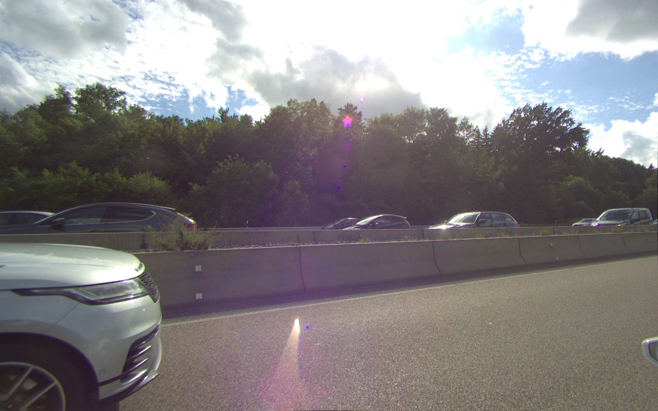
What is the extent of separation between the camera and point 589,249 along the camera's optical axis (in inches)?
465

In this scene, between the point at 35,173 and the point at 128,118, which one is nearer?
the point at 35,173

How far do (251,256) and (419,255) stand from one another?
13.0 ft

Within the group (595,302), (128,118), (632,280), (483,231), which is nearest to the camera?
(595,302)

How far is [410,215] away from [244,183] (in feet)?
90.1

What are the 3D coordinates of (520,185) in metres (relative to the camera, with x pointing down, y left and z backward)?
(-4.56, -39.64, -70.75)

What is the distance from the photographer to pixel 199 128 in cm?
4322

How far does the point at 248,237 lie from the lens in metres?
7.11

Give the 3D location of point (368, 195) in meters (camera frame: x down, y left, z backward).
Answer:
(-1.99, -6.00, -54.03)

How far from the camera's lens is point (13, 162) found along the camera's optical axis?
106 feet

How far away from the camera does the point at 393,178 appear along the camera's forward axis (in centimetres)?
5013

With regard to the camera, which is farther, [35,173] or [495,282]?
[35,173]

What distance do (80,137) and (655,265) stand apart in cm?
4669

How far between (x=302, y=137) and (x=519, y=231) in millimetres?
39008

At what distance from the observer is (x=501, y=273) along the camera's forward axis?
8.13 meters

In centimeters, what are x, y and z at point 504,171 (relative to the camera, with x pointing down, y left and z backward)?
(-698, -3482, -6783)

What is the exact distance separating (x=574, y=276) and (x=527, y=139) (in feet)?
224

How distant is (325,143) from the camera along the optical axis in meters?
49.9

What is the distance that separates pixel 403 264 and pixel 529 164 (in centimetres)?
6680

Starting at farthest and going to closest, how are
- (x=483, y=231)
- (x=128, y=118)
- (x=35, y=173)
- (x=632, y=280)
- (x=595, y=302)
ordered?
(x=128, y=118) → (x=35, y=173) → (x=483, y=231) → (x=632, y=280) → (x=595, y=302)

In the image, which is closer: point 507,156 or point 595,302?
point 595,302

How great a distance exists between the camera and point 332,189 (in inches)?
1933

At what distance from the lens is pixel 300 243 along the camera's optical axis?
7127 millimetres
